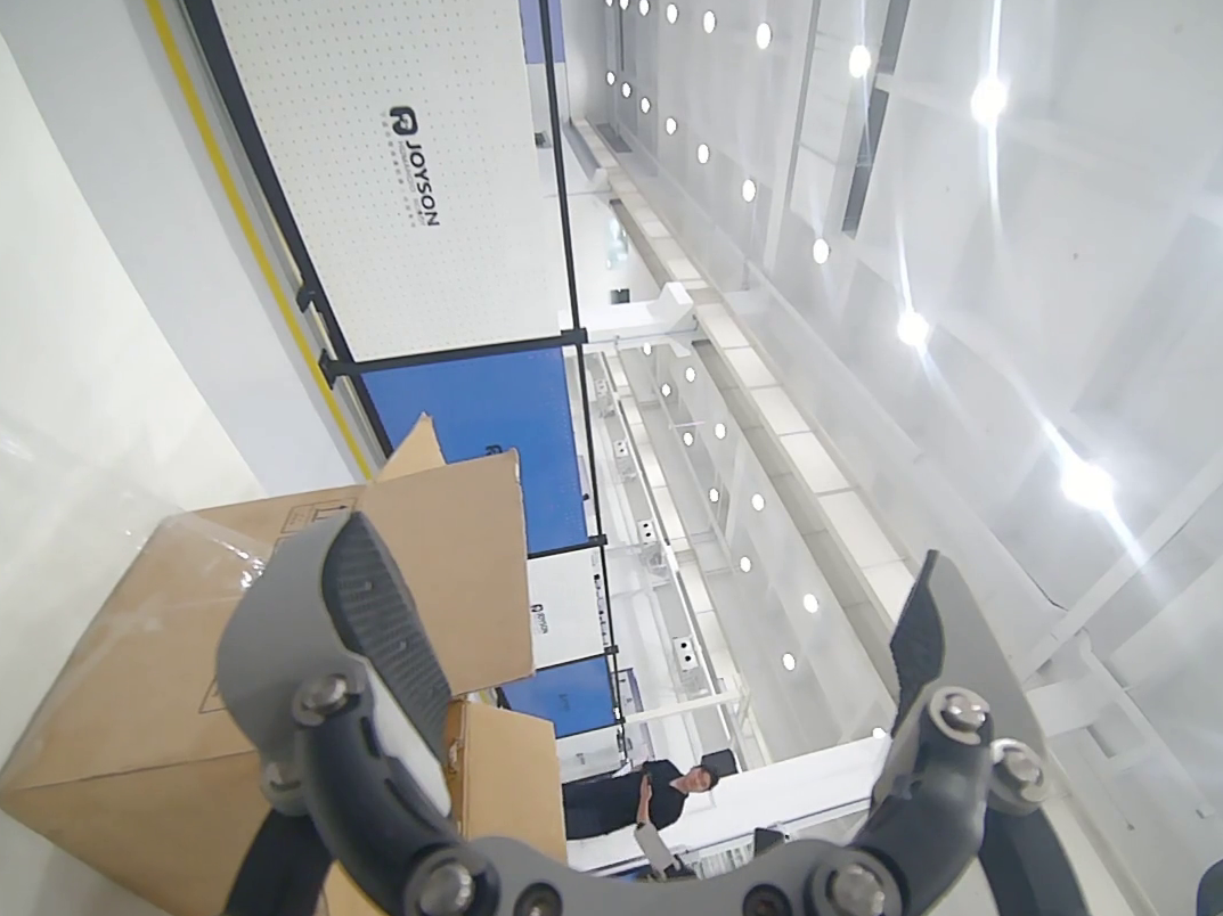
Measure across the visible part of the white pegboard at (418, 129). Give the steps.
Actual size ≈ 92.7 cm
Opposite edges: (267, 151), (528, 114)
Size in the image = √((528 − 267)² + (151 − 114)²) = 264 px
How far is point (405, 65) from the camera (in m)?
1.746
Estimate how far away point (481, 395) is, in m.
2.722
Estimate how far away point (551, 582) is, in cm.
384.6
